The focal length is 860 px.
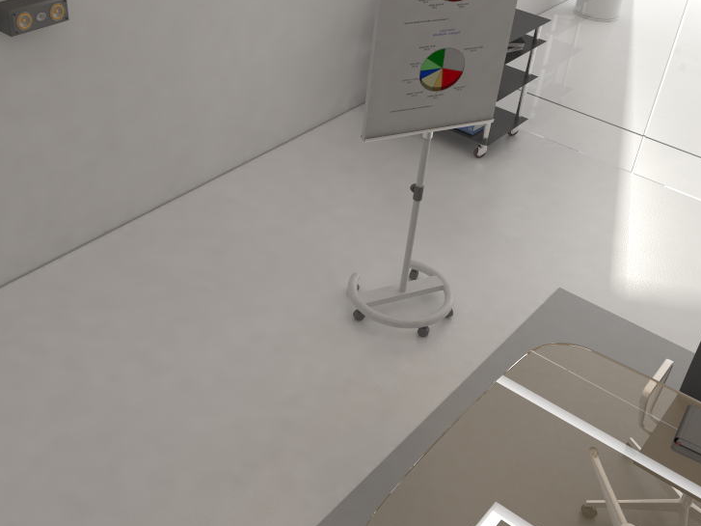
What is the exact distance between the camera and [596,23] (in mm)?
5507

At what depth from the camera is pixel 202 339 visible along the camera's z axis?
4.11 meters

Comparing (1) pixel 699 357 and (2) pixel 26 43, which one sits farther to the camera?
(2) pixel 26 43

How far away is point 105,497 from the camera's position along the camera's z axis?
11.0 feet

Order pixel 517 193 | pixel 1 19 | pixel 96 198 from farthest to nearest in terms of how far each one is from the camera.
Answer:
1. pixel 517 193
2. pixel 96 198
3. pixel 1 19

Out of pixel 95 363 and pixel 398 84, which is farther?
pixel 95 363

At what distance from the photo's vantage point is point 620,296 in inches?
185

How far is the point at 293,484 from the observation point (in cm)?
348

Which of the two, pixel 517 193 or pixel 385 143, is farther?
pixel 385 143

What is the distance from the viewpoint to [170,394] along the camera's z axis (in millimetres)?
3810

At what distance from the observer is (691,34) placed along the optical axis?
517 centimetres

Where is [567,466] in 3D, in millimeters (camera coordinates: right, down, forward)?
(685, 643, 2746)

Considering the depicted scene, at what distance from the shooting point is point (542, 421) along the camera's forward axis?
9.49ft

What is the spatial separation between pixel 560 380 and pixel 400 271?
1740mm

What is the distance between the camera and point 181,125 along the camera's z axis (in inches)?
191

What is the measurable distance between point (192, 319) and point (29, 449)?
1.03 m

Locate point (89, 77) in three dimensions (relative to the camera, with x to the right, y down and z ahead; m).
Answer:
(-1.29, -0.91, 4.16)

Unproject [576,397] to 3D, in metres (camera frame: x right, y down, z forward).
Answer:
(0.78, 0.46, 3.00)

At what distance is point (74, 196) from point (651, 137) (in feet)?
11.9

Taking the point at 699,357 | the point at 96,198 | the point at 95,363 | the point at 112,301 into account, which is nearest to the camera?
the point at 699,357

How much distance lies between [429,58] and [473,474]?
1768 millimetres

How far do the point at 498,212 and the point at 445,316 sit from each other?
120cm

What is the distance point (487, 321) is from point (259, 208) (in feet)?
5.01
